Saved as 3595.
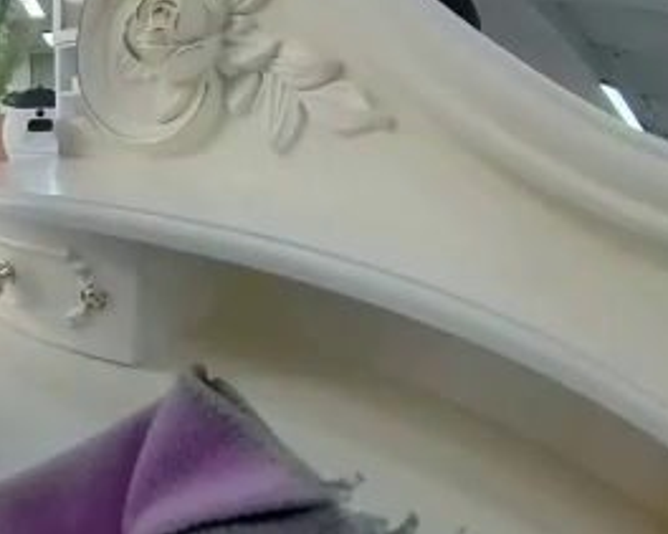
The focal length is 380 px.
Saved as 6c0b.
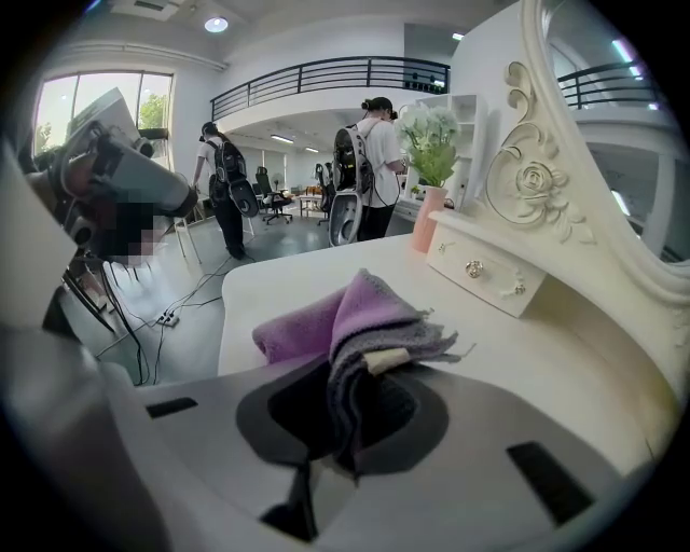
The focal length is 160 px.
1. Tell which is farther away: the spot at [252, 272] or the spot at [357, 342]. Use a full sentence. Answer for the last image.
Seen from the camera, of the spot at [252, 272] and the spot at [357, 342] the further one is the spot at [252, 272].
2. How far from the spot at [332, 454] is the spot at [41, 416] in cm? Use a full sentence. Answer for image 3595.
In the real scene, the spot at [41, 416] and the spot at [332, 454] are separated by 14.3cm, point to point.
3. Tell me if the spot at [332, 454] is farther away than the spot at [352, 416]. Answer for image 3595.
no
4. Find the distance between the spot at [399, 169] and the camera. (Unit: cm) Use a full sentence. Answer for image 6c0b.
Relative to the camera, the spot at [399, 169] sits at a depth of 115.7cm.
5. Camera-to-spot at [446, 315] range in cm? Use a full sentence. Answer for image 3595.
The spot at [446, 315] sits 13.7cm from the camera.
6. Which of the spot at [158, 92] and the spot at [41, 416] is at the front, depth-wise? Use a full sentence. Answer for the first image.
The nearer to the camera, of the spot at [158, 92] and the spot at [41, 416], is the spot at [41, 416].
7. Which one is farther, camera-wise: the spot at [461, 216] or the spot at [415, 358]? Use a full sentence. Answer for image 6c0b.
For the spot at [461, 216] versus the spot at [415, 358], the deeper object is the spot at [461, 216].
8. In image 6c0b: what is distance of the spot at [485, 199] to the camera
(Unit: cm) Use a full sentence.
Judging by eye, the spot at [485, 199] is 23.2cm from the camera.
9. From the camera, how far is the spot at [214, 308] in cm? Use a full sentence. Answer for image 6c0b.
The z-distance from the camera to the spot at [214, 308] is 113.5cm.
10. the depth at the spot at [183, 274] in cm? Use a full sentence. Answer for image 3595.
The z-distance from the camera to the spot at [183, 274] is 20.0cm.
